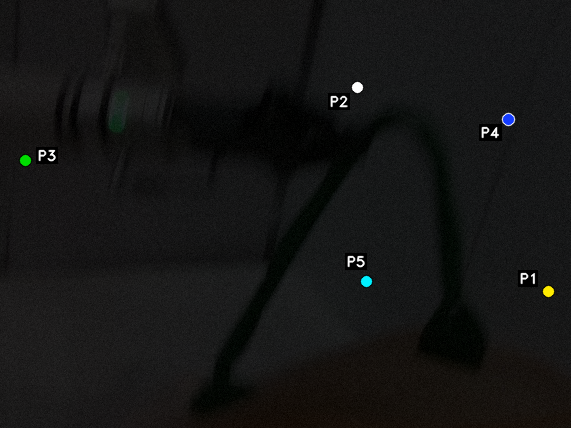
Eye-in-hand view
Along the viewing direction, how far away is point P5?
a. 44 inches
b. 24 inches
b

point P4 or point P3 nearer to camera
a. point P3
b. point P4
b

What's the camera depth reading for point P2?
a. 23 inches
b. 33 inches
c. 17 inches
a

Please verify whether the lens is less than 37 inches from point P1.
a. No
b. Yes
b

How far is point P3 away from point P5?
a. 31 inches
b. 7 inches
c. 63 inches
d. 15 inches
d

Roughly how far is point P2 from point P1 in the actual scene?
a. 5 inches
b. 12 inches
b

